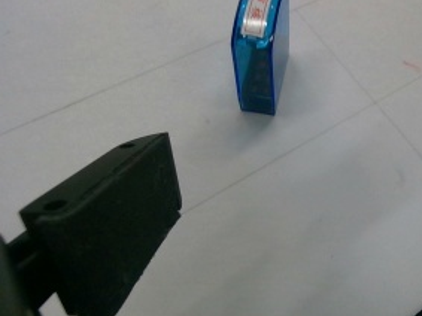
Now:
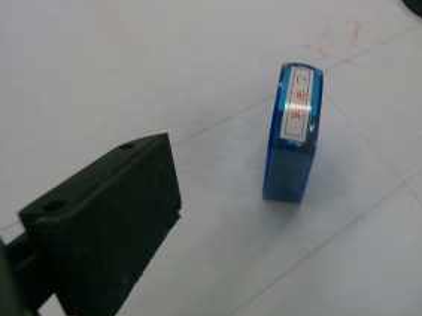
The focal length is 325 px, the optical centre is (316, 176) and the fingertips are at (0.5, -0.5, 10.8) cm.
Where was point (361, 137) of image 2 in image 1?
[337, 61]
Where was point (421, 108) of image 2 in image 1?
[400, 37]
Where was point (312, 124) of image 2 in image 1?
[270, 22]
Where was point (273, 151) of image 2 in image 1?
[236, 49]
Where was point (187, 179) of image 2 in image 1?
[175, 93]
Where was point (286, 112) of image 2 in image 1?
[247, 12]
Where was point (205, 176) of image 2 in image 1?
[191, 90]
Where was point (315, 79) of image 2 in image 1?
out of view
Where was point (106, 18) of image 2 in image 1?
out of view
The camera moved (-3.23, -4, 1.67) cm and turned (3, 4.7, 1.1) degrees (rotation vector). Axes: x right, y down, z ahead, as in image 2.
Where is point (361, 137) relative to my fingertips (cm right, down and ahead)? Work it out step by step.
Match in image 1: (337, 61)
Lens distortion: small
With the camera's turn undone = (337, 61) rotated by (-3, -4.7, -1.1) degrees = (308, 80)
Shift in y = 80 - 137 = -57 px
Pixels from centre = 80 - 176 = -96 px
Depth = (focal length * move down - pixels from centre * move ahead) / shift = (325 * (-4) - (-96) * 1.67) / (-57) = (-1300 - (-160.32)) / (-57) = -1139.68 / (-57) = 20.0 cm
Right of the camera = (x - centre x) * depth / focal length = (361 - 316) * 20.0 / 325 = 2.8 cm
Down from the camera = (y - centre y) * depth / focal length = (137 - 176) * 20.0 / 325 = -2.4 cm
Offset = (right, down, depth) - fingertips = (2.8, -2.4, 20.0) - (0.5, -0.5, 10.8) = (2.3, -1.9, 9.2) cm
Is that point where the fingertips would close? no
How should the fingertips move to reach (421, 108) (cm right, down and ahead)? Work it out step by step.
Match in image 1: (400, 37)
Lens distortion: small
With the camera's turn undone = (400, 37) rotated by (-3, -4.7, -1.1) degrees = (368, 58)
Shift in x = 368 - 421 = -53 px
Pixels from centre = 368 - 316 = 52 px
Depth = (focal length * move right - pixels from centre * move ahead) / shift = (325 * (-3.23) - 52 * 1.67) / (-53) = (-1049.75 - 86.84) / (-53) = -1136.59 / (-53) = 21.4 cm
Right of the camera = (x - centre x) * depth / focal length = (421 - 316) * 21.4 / 325 = 6.9 cm
Down from the camera = (y - centre y) * depth / focal length = (108 - 176) * 21.4 / 325 = -4.5 cm
Offset = (right, down, depth) - fingertips = (6.9, -4.5, 21.4) - (0.5, -0.5, 10.8) = (6.4, -4.0, 10.6) cm
Is that point where the fingertips would close? no
